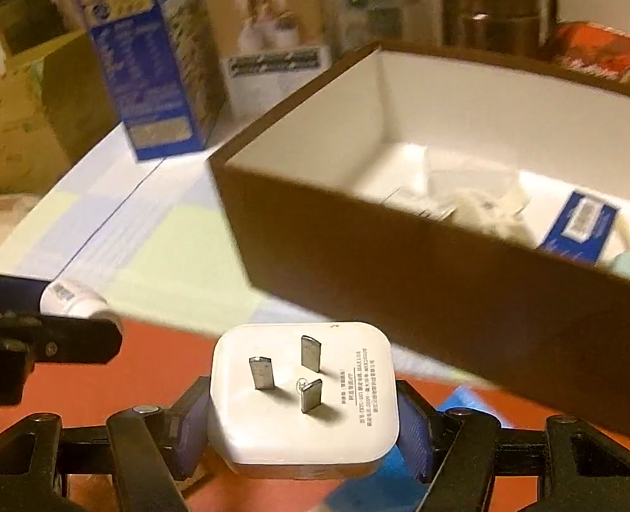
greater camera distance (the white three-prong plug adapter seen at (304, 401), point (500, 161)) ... point (500, 161)
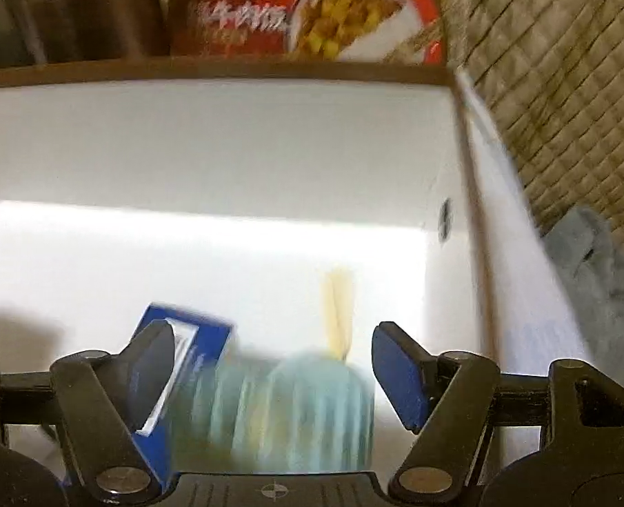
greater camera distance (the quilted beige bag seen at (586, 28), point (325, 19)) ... the quilted beige bag seen at (586, 28)
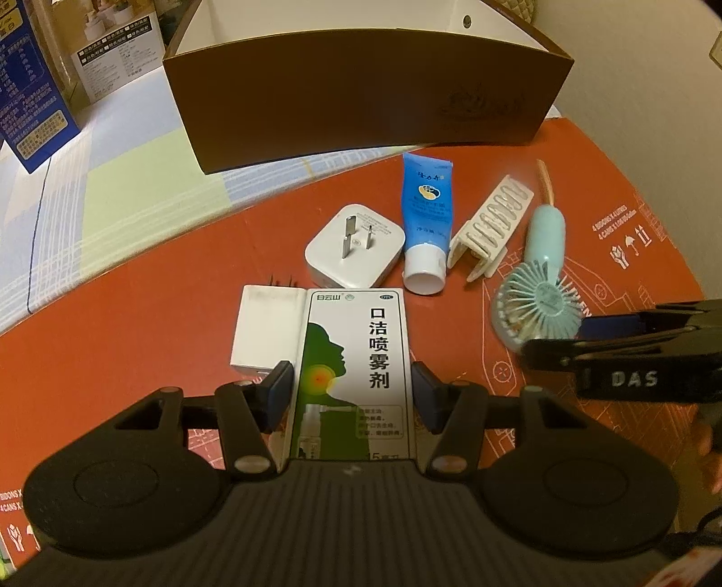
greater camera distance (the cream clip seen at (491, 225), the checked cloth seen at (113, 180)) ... the checked cloth
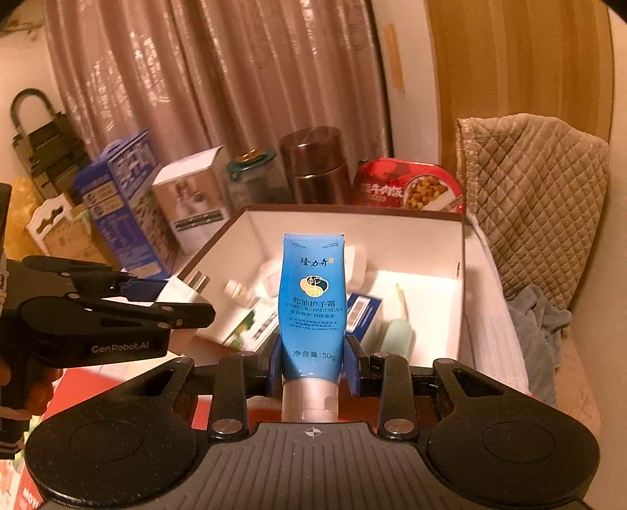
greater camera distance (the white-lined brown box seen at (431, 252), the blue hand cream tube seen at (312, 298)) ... the white-lined brown box
